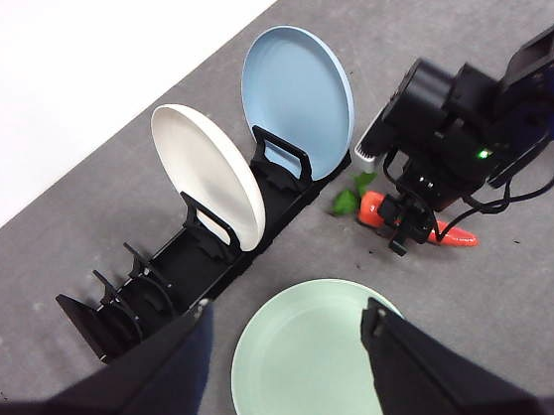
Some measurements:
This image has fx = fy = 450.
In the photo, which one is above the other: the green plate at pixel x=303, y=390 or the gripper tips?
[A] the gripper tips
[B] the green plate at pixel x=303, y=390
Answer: A
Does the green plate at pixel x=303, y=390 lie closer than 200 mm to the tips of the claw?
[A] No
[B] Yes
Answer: A
